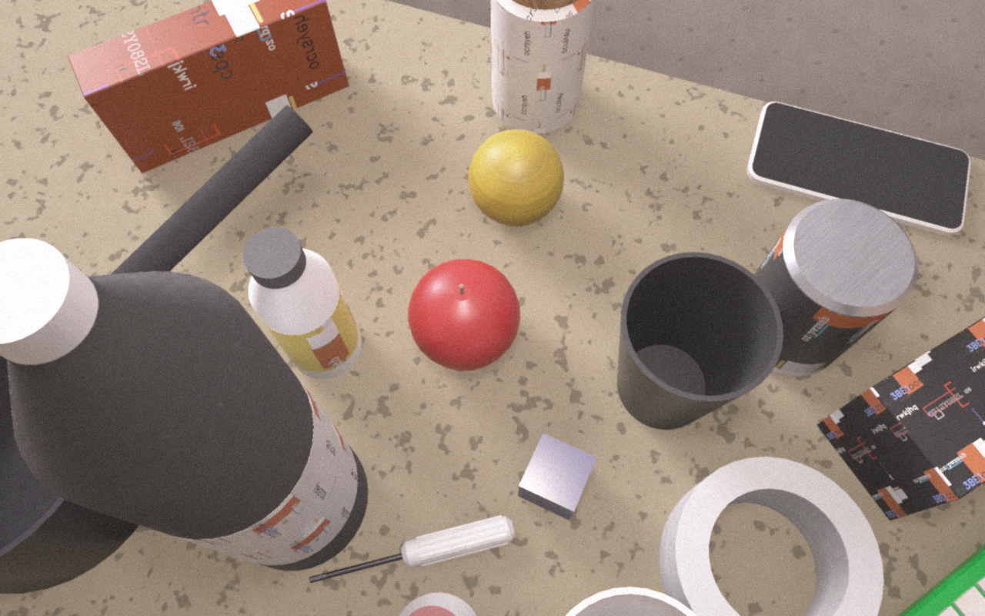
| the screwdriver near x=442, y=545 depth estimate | 456 mm |
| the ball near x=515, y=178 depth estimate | 505 mm |
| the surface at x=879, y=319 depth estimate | 425 mm |
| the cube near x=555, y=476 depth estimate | 454 mm |
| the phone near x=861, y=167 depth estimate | 568 mm |
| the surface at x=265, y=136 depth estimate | 447 mm |
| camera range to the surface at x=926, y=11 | 791 mm |
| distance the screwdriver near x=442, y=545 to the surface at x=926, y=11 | 732 mm |
